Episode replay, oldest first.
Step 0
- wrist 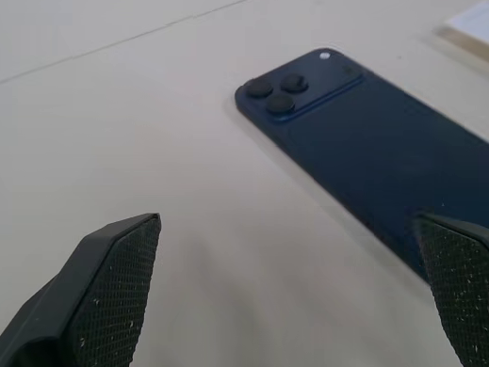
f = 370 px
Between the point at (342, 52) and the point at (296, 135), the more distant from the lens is the point at (342, 52).
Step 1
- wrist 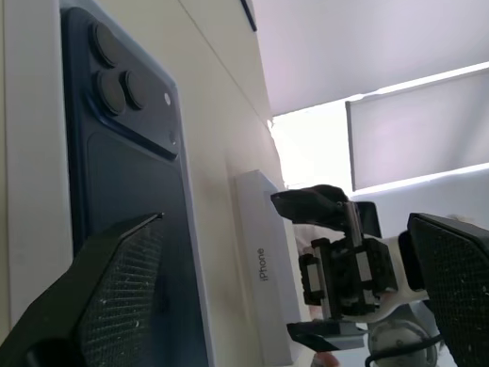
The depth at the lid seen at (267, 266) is 0.36 m.
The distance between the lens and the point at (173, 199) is 0.17 m.
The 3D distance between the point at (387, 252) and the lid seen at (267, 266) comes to 0.14 m.
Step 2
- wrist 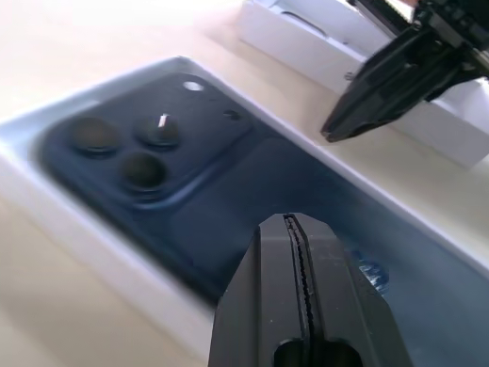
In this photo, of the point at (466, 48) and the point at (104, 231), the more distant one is the point at (466, 48).
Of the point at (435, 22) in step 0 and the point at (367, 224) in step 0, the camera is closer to the point at (367, 224) in step 0.
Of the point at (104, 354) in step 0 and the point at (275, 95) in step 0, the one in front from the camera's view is the point at (104, 354) in step 0.
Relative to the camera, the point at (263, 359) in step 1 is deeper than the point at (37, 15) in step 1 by 0.22 m.
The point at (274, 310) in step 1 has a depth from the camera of 0.35 m.
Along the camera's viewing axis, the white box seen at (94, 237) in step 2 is 0.11 m out.
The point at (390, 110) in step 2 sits 0.18 m from the camera.
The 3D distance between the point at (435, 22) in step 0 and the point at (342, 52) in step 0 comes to 0.07 m.
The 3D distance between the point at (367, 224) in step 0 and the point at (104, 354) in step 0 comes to 0.11 m.
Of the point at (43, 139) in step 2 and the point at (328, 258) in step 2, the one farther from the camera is the point at (43, 139) in step 2.
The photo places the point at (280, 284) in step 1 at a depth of 0.36 m.
